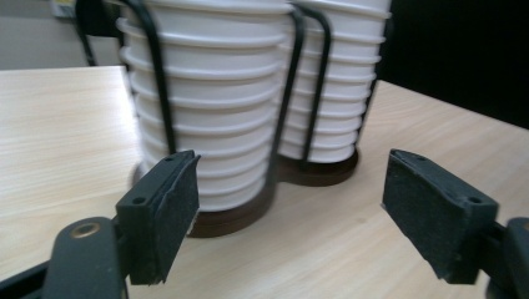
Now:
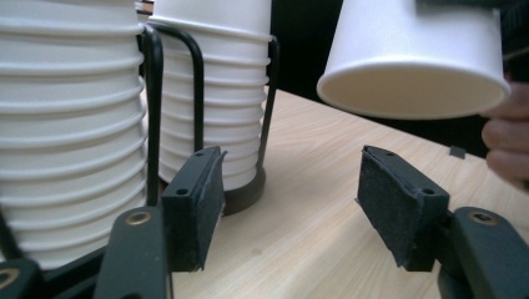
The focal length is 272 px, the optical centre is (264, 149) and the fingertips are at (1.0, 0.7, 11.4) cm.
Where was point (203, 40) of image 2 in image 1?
[335, 18]
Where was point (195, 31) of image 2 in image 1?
[329, 9]
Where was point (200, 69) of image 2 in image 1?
[327, 46]
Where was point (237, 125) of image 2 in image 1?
[347, 101]
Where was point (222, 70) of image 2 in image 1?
[344, 47]
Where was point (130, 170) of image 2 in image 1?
[261, 137]
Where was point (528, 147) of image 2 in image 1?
out of view
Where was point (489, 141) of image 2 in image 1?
out of view
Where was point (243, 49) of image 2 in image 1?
[365, 26]
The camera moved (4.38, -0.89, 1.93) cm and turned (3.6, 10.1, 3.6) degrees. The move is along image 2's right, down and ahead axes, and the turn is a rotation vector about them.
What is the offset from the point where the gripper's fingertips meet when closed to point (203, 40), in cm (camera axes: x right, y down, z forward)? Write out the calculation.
In image 1: (335, 18)
Lens distortion: small
Without the rotation = (335, 18) rotated by (-3.6, -10.1, -3.6) degrees = (277, 39)
Shift in x = 277 − 203 = 74 px
Pixels from centre = 277 − 264 = 13 px
Depth = (focal length × move right − pixels from centre × move ahead) ÷ shift = (272 × 4.38 − 13 × 1.93) ÷ 74 = (1191.36 − 25.09) ÷ 74 = 1166.27 ÷ 74 = 15.8 cm
Right of the camera = (x − centre x) × depth ÷ focal length = (203 − 264) × 15.8 ÷ 272 = -3.5 cm
Down from the camera = (y − centre y) × depth ÷ focal length = (40 − 149) × 15.8 ÷ 272 = -6.3 cm
From the fingertips = (right, down, depth) − fingertips = (-3.5, -6.3, 15.8) − (1.0, 0.7, 11.4) = (-4.5, -7.0, 4.4) cm
Between the fingers? no
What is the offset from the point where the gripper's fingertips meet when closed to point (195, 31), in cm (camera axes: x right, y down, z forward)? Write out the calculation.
In image 1: (329, 9)
Lens distortion: small
Without the rotation = (329, 9) rotated by (-3.6, -10.1, -3.6) degrees = (271, 31)
Shift in x = 271 − 195 = 76 px
Pixels from centre = 271 − 264 = 7 px
Depth = (focal length × move right − pixels from centre × move ahead) ÷ shift = (272 × 4.38 − 7 × 1.93) ÷ 76 = (1191.36 − 13.51) ÷ 76 = 1177.85 ÷ 76 = 15.5 cm
Right of the camera = (x − centre x) × depth ÷ focal length = (195 − 264) × 15.5 ÷ 272 = -3.9 cm
Down from the camera = (y − centre y) × depth ÷ focal length = (31 − 149) × 15.5 ÷ 272 = -6.7 cm
From the fingertips = (right, down, depth) − fingertips = (-3.9, -6.7, 15.5) − (1.0, 0.7, 11.4) = (-4.9, -7.4, 4.1) cm
Between the fingers? no
